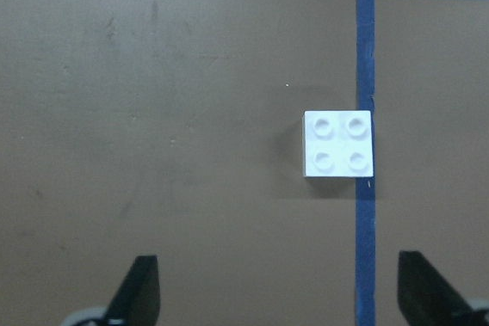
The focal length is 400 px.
Quick one: lateral offset from the jaws to the block? (in cm)

Right 3.2 centimetres.

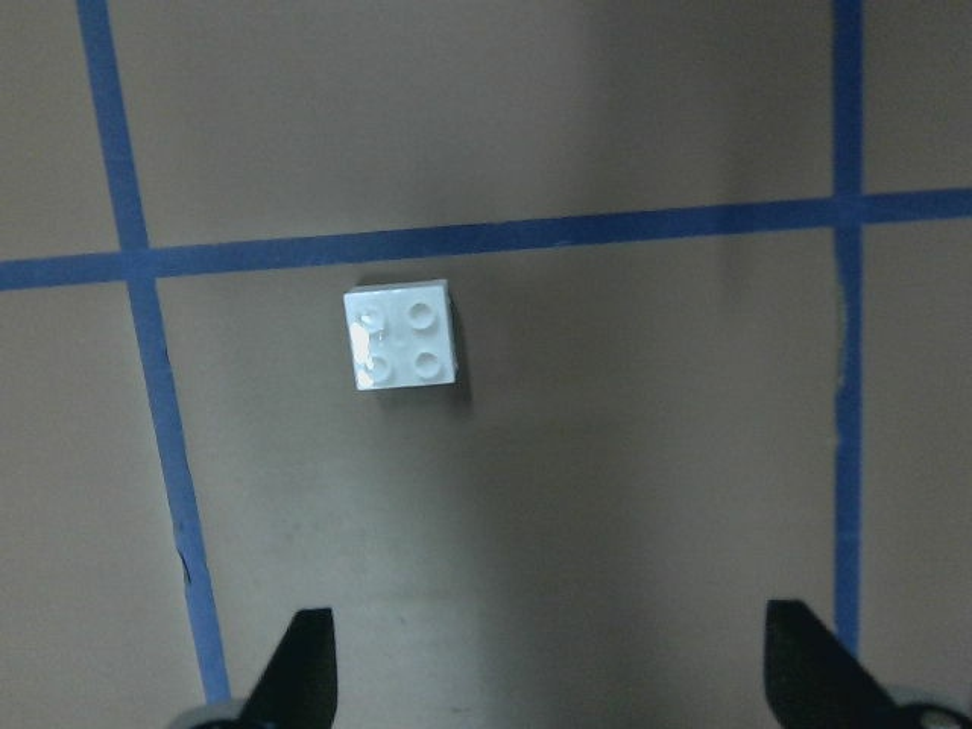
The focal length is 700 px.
Quick one: lateral offset from the jaws to the block? (in cm)

Left 4.3 centimetres.

